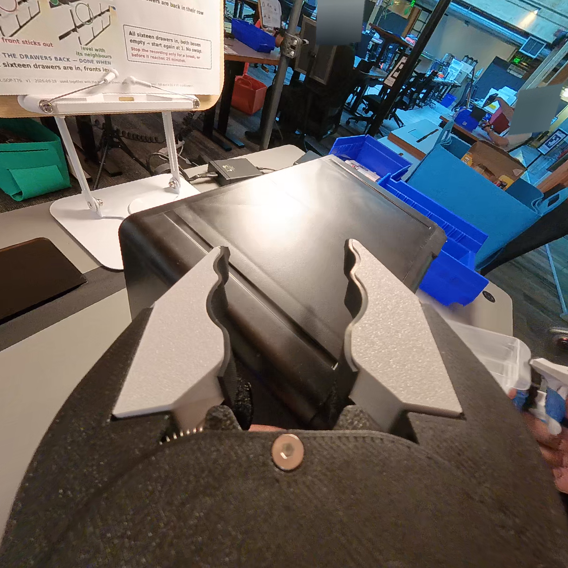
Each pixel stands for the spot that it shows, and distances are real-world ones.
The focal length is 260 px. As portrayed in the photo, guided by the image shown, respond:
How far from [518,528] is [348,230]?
0.626 ft

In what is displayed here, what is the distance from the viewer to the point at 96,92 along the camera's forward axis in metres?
0.31

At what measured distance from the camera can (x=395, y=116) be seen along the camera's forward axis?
3.89 m

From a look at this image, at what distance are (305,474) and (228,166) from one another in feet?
2.01

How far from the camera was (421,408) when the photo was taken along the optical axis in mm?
62

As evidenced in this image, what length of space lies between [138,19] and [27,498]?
44.6 cm

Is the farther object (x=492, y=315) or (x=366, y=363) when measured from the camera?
(x=492, y=315)

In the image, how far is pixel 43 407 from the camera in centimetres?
25.6

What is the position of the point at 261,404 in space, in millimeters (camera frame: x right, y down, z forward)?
(-11, 62, 140)

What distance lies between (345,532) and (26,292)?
406mm

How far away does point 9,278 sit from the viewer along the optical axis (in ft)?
1.02

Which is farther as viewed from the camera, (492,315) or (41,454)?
(492,315)

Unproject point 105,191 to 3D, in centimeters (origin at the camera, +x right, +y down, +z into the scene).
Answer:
(-29.6, -15.6, 43.6)

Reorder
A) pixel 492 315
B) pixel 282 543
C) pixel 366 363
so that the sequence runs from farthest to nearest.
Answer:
1. pixel 492 315
2. pixel 366 363
3. pixel 282 543

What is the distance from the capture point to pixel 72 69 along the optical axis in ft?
0.92

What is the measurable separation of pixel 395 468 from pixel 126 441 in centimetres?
5.4

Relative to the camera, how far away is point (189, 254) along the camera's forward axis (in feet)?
0.49

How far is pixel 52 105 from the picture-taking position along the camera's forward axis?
10.74 inches

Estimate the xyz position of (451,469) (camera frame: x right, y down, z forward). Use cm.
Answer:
(3.1, 3.4, 4.9)

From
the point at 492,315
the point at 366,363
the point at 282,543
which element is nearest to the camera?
the point at 282,543

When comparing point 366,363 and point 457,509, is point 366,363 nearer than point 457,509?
No

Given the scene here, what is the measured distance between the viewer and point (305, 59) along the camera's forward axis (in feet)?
5.38

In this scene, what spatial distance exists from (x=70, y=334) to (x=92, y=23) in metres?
0.34
